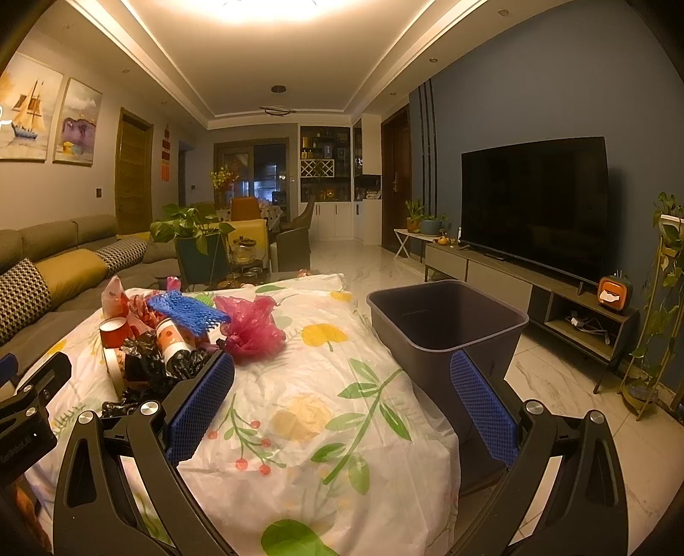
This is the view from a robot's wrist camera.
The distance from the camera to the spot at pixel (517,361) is one hundred fourteen centimetres.
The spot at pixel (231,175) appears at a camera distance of three hundred forty-three centimetres.
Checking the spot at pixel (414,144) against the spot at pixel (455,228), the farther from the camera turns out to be the spot at pixel (414,144).
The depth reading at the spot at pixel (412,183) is three hundred thirty-seven centimetres.
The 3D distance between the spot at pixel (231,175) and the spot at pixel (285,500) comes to four hundred two centimetres.
